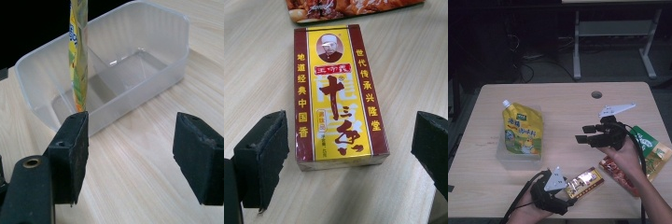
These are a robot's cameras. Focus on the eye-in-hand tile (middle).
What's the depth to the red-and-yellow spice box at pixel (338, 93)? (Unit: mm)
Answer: 144 mm
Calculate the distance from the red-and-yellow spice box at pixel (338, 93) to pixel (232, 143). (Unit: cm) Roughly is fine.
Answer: 9 cm
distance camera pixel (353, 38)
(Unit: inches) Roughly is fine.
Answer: 7 in
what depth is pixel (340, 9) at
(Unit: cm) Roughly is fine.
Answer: 22 cm
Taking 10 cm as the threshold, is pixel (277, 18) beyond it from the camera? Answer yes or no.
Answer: yes
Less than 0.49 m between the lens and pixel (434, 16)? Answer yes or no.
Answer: yes
